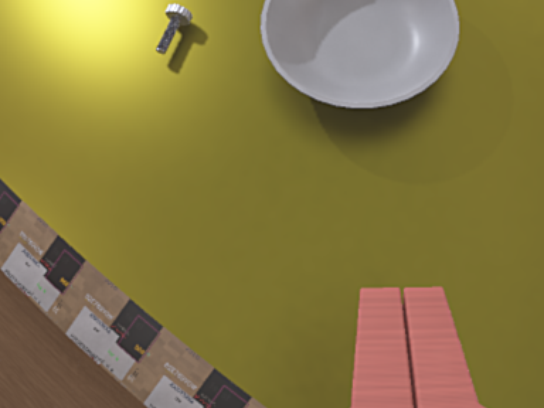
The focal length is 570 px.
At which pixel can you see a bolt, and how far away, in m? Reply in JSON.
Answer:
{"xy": [173, 24], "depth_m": 0.381}

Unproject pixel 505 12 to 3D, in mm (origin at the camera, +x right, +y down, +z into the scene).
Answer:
(162, -139, 367)

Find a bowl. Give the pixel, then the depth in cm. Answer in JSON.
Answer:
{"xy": [360, 26], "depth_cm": 37.2}

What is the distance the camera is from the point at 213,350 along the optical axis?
33.5 cm

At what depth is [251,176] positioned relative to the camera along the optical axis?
35.9cm

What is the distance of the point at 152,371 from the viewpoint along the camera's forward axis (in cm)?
111.4

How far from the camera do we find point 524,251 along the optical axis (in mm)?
325

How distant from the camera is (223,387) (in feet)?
3.569

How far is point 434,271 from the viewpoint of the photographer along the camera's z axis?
32.9 cm

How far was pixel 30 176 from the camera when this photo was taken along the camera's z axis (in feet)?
1.252

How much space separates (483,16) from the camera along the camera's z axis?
368 mm

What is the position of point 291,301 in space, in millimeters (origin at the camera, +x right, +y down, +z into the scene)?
(11, 58, 336)
